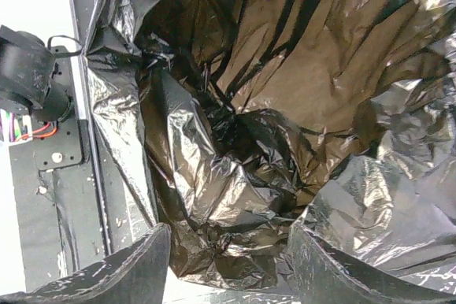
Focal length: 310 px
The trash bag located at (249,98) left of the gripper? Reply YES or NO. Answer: NO
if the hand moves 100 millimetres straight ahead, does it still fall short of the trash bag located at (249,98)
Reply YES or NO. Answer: YES
